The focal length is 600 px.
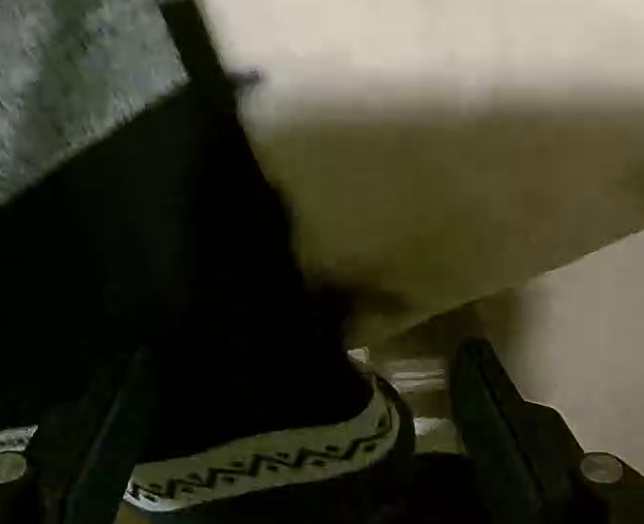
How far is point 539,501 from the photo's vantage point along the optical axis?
0.240 ft

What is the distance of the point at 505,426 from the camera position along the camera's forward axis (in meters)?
0.088

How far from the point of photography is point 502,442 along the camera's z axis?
87mm

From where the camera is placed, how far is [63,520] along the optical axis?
7.0 centimetres

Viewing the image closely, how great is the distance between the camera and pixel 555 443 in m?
0.083

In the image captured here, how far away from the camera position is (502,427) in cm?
8.9

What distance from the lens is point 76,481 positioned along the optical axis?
0.077m
